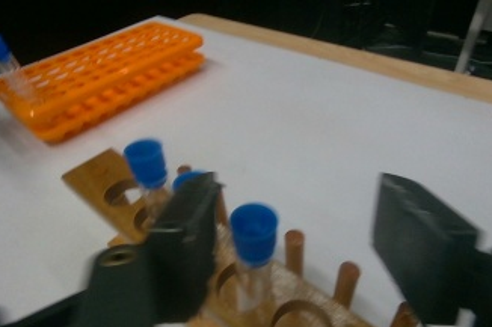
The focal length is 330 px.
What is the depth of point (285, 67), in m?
0.465
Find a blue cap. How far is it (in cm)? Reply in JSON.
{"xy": [254, 217], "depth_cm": 10.5}
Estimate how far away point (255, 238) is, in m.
0.103
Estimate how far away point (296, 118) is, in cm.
37.3
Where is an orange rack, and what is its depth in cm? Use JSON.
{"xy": [89, 82], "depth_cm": 37.4}
